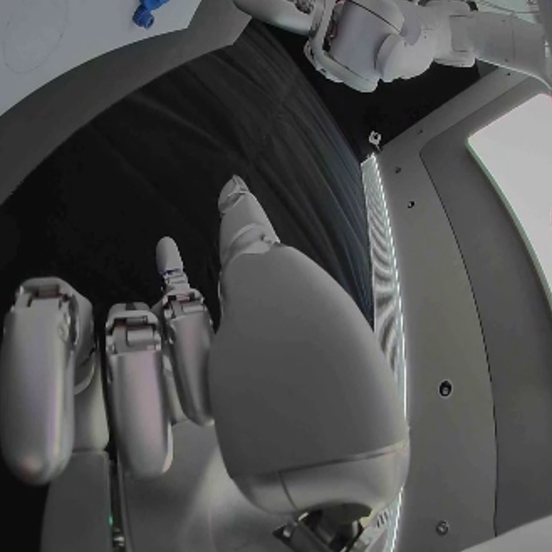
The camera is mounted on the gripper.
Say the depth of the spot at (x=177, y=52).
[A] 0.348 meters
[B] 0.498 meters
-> A
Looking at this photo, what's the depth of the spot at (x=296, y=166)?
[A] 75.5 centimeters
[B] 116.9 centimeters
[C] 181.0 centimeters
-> B
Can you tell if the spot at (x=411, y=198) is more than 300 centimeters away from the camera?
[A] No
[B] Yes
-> A
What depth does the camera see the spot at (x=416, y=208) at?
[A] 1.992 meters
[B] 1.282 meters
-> A
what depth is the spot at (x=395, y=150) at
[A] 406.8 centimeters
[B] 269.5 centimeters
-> B
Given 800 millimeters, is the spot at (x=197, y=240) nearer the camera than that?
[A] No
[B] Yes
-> B
